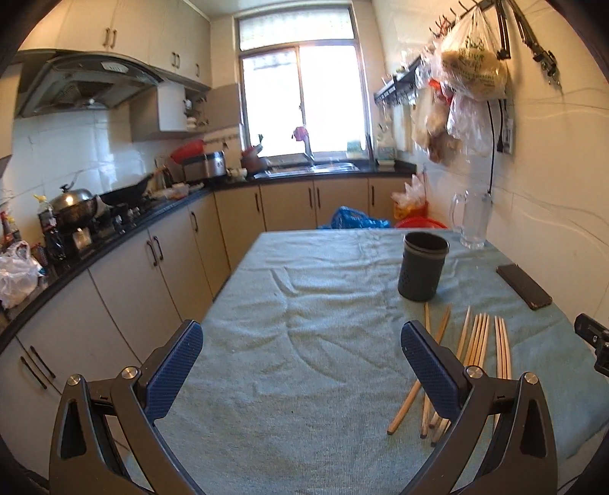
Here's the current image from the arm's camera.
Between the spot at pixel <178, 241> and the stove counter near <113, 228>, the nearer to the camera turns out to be the stove counter near <113, 228>.
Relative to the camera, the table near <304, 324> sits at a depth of 34.2 centimeters.
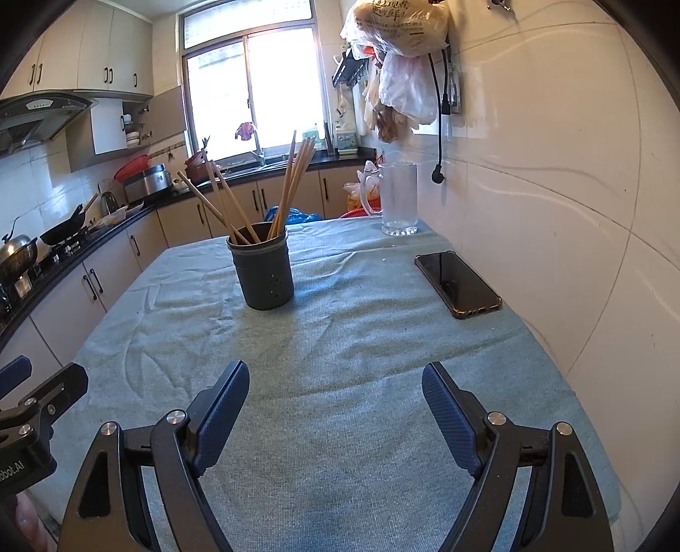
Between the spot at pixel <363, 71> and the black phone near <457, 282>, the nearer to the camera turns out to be the black phone near <457, 282>.
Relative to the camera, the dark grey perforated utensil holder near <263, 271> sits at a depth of 31.8 centimeters.
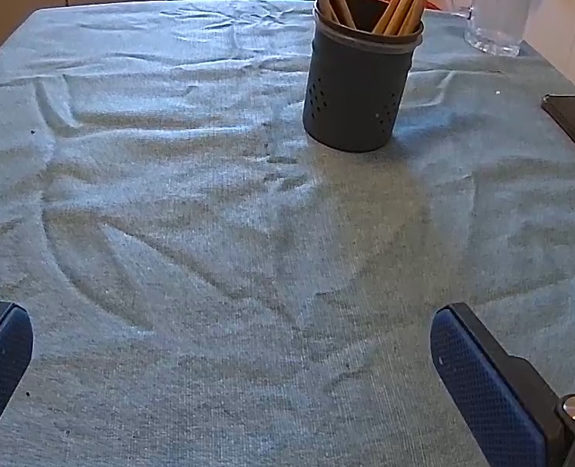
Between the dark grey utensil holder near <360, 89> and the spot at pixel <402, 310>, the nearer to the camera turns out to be the spot at pixel <402, 310>.
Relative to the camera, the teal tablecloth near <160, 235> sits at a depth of 27.9 centimeters.
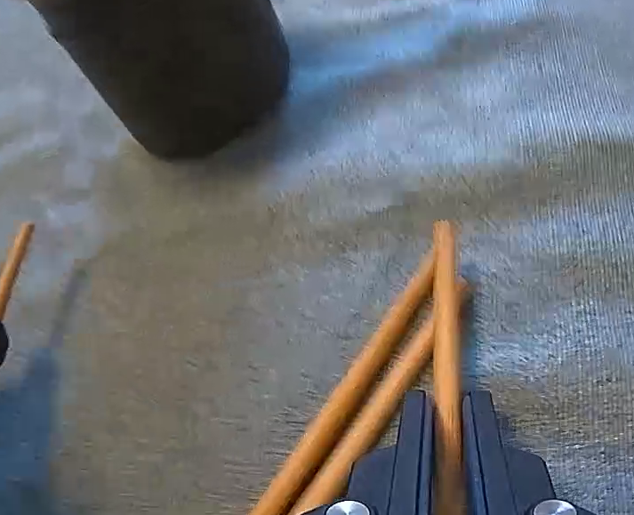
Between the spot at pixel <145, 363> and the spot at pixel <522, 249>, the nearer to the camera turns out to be the spot at pixel <522, 249>.
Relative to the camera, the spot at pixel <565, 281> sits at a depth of 13.6 centimeters.
